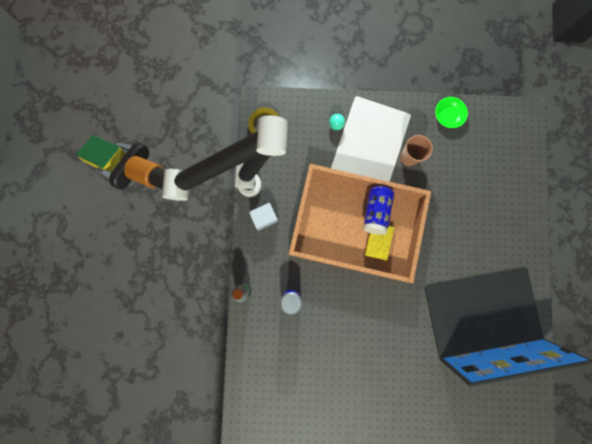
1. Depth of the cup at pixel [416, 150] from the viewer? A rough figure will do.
Depth: 5 ft.
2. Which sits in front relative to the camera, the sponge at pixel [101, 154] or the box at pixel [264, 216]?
The sponge is nearer.
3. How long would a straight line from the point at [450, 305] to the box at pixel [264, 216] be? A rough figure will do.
roughly 2 ft
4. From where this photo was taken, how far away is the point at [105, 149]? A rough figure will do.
Estimated at 4 ft.
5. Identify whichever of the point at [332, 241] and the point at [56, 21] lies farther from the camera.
I think the point at [56, 21].
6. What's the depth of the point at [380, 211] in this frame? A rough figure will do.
I'd say 4 ft.
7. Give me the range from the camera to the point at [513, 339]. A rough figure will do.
4 ft.
